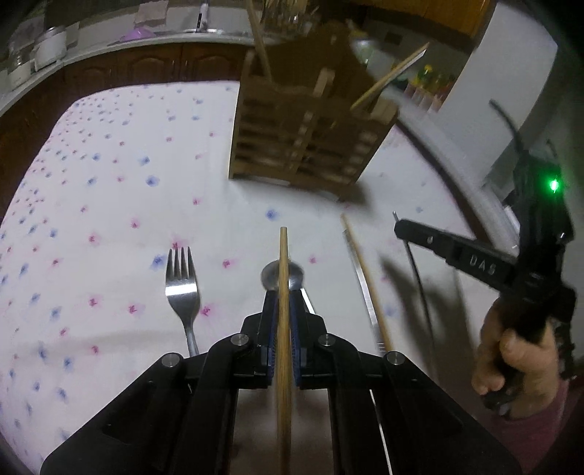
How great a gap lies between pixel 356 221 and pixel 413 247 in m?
0.092

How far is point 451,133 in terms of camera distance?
622 mm

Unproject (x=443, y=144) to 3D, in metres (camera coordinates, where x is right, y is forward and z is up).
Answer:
(0.466, 0.478, 0.275)

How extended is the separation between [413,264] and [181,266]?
0.252 m

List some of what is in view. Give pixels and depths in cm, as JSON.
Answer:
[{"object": "wooden chopstick", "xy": [283, 278], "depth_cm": 12.6}]

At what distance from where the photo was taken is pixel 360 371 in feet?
0.185

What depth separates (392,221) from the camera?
0.898 ft

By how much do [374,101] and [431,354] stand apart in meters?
0.283

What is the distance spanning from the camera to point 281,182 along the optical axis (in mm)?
249

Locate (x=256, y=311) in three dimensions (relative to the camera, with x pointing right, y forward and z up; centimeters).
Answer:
(-1.9, 16.6, -5.5)

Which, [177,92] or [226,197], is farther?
[177,92]

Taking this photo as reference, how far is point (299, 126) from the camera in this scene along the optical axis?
188 millimetres

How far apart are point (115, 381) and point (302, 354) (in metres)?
0.142

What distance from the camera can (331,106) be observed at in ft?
0.549

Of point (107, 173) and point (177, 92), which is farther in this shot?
point (177, 92)

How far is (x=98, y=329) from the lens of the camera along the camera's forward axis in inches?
4.61

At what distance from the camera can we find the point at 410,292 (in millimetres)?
216
